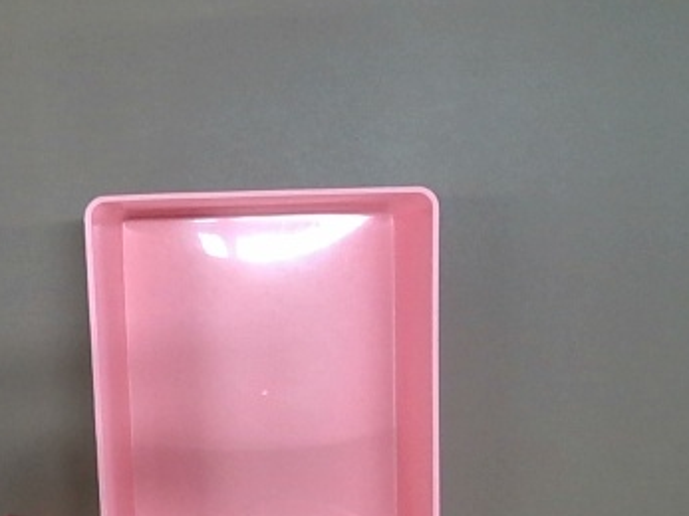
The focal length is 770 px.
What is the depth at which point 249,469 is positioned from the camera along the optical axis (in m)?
0.622

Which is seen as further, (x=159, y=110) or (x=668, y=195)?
(x=668, y=195)

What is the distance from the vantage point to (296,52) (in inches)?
24.27

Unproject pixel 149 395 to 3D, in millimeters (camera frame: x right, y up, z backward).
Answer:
(-159, -113, -609)

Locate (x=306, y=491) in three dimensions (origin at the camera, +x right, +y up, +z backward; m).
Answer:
(-0.032, -0.194, -0.629)

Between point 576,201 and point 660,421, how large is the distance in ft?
0.648

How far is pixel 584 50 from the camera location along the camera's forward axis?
0.648 m

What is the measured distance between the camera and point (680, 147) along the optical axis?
66.1 cm

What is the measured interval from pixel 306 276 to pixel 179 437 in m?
0.168

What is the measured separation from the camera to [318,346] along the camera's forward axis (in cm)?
62.5

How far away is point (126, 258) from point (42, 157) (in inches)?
4.10

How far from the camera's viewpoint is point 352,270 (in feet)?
2.055

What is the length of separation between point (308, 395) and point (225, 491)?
0.106m

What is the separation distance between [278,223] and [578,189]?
0.242 m

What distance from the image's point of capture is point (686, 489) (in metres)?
0.674

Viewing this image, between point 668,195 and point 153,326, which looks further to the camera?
point 668,195

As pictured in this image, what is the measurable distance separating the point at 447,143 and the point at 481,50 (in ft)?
0.252

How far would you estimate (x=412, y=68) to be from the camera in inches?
24.78

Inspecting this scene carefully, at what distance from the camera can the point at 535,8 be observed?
641mm

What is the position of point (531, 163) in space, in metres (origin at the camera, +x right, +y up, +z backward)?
(0.146, 0.074, -0.645)
